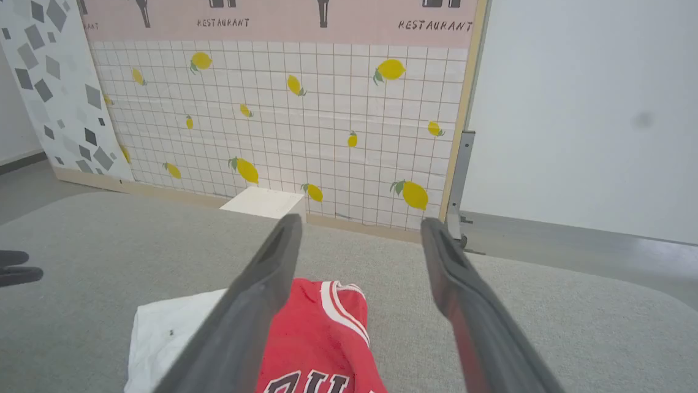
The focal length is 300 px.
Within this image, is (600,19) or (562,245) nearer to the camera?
(600,19)

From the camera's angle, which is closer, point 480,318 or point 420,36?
point 480,318

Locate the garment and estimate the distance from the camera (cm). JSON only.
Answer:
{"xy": [325, 357], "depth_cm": 24.7}

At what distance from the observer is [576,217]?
3.329 ft

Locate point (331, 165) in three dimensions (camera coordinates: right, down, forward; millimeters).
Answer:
(-52, -99, 974)

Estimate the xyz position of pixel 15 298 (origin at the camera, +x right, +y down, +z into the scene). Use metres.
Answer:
(-0.385, 0.118, 0.332)

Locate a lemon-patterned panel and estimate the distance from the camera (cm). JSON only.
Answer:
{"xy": [276, 112], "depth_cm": 94.5}

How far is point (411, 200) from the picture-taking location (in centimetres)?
94.8

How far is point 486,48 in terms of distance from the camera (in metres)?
0.87

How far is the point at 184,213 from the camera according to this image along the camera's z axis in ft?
1.69

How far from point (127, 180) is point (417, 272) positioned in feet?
4.55

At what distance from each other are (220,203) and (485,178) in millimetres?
990

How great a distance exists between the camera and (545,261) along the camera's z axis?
97.8 cm

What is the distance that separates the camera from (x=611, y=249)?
1025 millimetres

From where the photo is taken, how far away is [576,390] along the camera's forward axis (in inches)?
10.11

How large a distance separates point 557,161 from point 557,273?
27.38 inches

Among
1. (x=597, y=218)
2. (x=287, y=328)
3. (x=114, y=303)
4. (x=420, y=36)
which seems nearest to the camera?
(x=287, y=328)

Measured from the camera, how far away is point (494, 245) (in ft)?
3.47

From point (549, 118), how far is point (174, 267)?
3.401 feet
